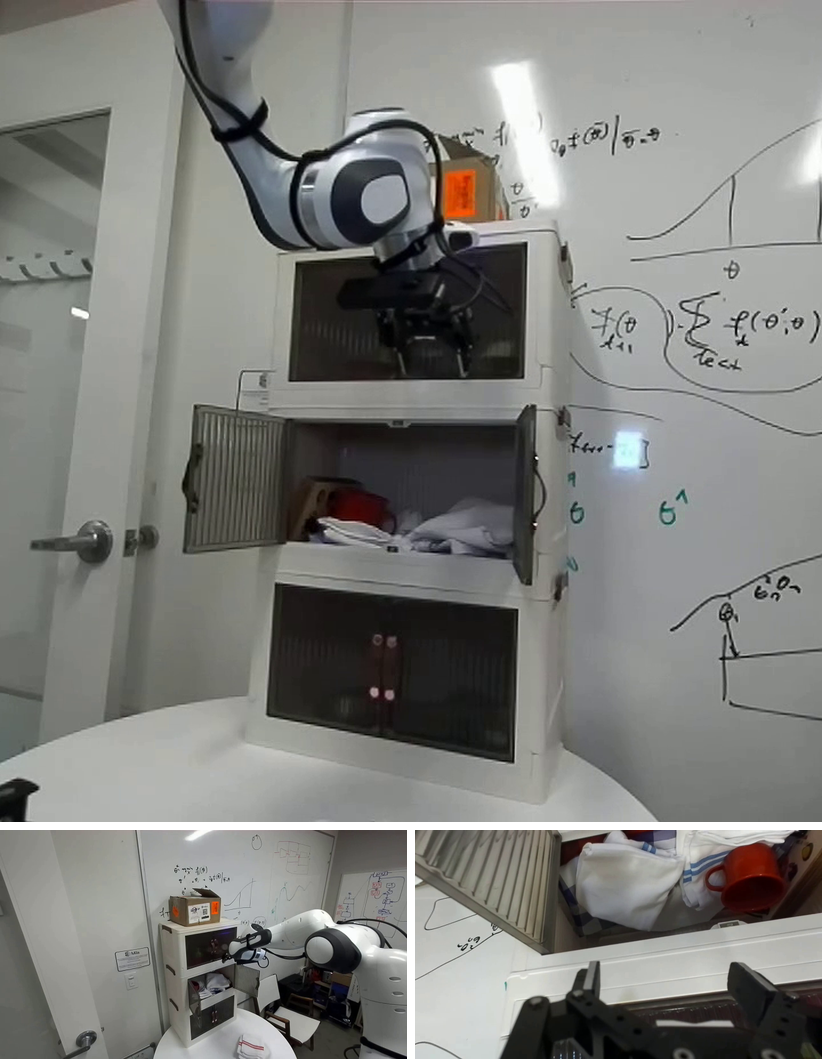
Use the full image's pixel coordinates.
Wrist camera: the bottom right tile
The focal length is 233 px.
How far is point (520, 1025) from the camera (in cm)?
9.1
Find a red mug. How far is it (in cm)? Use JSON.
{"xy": [752, 875], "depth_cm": 33.6}
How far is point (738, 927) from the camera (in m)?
0.22
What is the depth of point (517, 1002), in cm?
23.2
